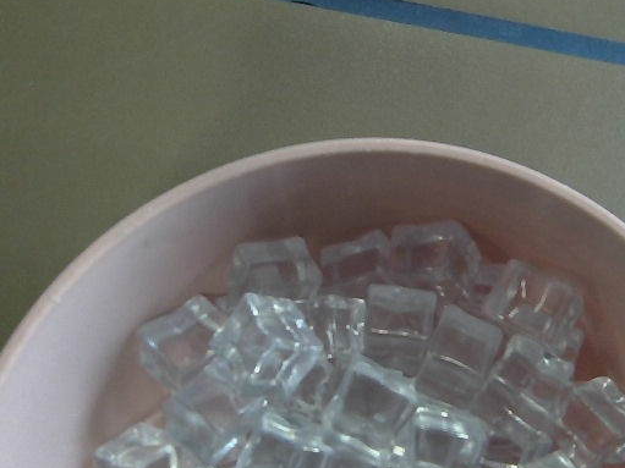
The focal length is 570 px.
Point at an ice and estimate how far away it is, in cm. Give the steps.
Pixel: (175, 341)
Edges: (146, 367), (218, 311)
Size in the image = √((218 − 146)² + (367 − 311)²) = 91 px
Actual size ≈ 2.8 cm
Depth = focal length × actual size ÷ size in the image = 570 × 2.8 ÷ 91 = 17.5 cm
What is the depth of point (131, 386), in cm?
18.2
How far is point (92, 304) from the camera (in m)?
0.145
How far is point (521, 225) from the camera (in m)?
0.165
